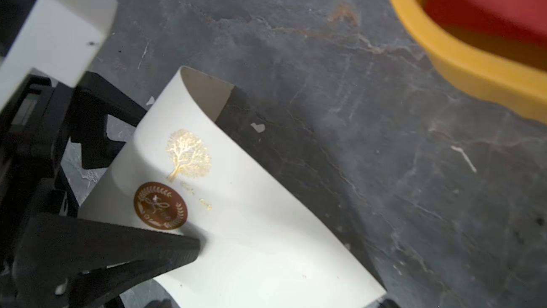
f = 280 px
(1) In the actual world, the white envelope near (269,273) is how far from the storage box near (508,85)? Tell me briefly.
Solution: Estimated: 13 centimetres.
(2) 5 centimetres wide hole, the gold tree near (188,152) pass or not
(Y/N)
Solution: Y
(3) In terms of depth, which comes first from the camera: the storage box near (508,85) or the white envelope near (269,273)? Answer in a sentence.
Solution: The storage box is the nearer one.
